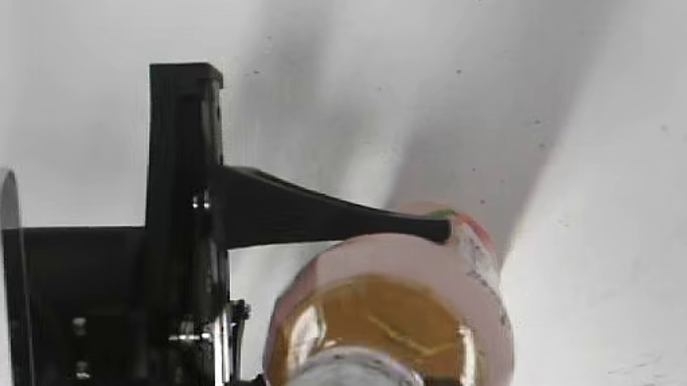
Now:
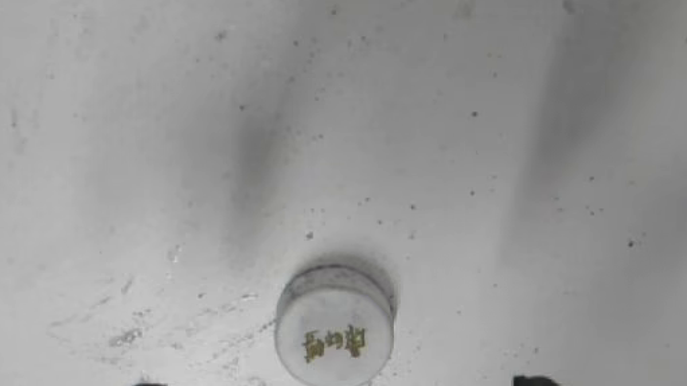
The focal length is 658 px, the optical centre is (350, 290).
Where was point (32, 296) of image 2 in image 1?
[601, 359]
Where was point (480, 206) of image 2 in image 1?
out of view
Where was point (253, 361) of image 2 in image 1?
out of view
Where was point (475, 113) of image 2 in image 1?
out of view
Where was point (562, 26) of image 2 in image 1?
out of view
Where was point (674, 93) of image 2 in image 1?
out of view
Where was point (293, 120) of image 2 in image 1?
out of view
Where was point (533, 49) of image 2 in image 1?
out of view
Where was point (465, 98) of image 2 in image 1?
out of view
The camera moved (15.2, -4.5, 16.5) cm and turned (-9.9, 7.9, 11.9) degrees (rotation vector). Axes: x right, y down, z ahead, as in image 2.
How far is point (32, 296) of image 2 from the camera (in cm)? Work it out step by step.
In image 1: (601, 359)
Lens distortion: small
Without the rotation = (601, 359) rotated by (9.9, -7.9, -11.9) degrees = (500, 203)
Shift in x = 500 - 32 = 468 px
Pixels from centre = 500 - 350 = 150 px
Depth = (focal length × move right - pixels from centre × move ahead) / shift = (658 × 15.2 - 150 × 16.5) / 468 = (10001.6 - 2475) / 468 = 7526.6 / 468 = 16.1 cm
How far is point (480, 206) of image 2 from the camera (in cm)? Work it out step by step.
In image 1: out of view, so can't triangulate
Depth ≈ 15.3 cm
